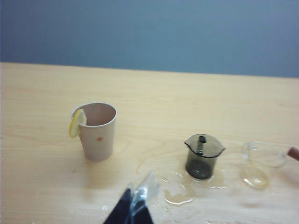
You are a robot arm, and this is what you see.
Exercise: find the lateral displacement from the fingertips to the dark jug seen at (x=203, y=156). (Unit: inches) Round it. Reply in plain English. The horizontal offset in the image from the tool tip to the dark jug seen at (x=203, y=156) is 3 inches right.
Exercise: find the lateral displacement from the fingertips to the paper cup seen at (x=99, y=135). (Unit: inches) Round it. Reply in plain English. The horizontal offset in the image from the tool tip to the paper cup seen at (x=99, y=135) is 3 inches left.
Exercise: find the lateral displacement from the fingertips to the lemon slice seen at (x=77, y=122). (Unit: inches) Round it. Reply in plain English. The horizontal offset in the image from the tool tip to the lemon slice seen at (x=77, y=122) is 4 inches left.
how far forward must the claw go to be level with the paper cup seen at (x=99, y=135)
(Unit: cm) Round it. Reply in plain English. The forward distance from the fingertips along the gripper's pointing direction to the paper cup seen at (x=99, y=135) is 23 centimetres.
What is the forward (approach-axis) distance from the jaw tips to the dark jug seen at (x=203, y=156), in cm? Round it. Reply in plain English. The gripper's remaining advance to be level with the dark jug seen at (x=203, y=156) is 20 centimetres.
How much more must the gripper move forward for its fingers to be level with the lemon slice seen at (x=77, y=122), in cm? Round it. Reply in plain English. The forward offset of the lemon slice seen at (x=77, y=122) from the gripper's fingertips along the gripper's pointing direction is 22 centimetres.
